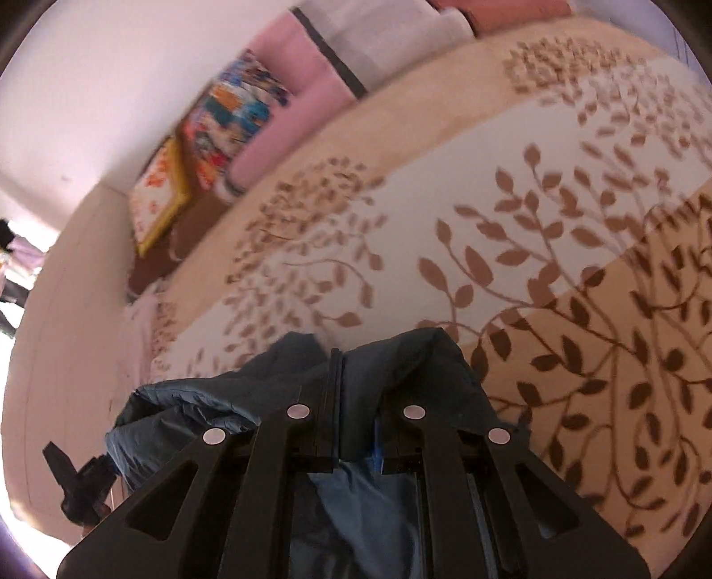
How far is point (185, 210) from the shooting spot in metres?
0.788

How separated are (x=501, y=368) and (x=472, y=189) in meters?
0.187

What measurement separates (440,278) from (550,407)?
15.3 cm

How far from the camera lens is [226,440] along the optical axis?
0.211ft

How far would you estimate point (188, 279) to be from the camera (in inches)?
26.72

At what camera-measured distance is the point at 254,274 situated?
17.85 inches

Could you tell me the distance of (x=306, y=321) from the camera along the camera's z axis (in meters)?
0.334

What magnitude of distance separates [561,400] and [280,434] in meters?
0.199

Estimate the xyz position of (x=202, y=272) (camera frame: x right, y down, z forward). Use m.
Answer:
(-0.387, -0.044, 0.622)

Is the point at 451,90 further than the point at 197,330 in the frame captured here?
No

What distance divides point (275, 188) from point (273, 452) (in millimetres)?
572

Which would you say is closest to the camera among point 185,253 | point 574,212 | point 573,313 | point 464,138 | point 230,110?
point 573,313

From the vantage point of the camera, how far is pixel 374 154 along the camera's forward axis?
39.3 centimetres

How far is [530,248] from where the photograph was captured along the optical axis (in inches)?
8.21

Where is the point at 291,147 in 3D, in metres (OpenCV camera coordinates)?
(-0.151, -0.337, 0.580)

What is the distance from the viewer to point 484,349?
205 millimetres

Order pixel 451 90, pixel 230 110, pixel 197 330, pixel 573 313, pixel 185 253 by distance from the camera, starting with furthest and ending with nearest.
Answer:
pixel 185 253 > pixel 230 110 > pixel 197 330 > pixel 451 90 > pixel 573 313

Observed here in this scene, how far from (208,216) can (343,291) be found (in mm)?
595

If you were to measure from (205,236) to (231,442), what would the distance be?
80.1cm

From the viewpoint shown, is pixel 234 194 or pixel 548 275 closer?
pixel 548 275

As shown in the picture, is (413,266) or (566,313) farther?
(413,266)

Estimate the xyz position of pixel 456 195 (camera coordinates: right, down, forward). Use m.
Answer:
(0.110, -0.103, 0.277)

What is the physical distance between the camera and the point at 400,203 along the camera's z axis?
12.57 inches
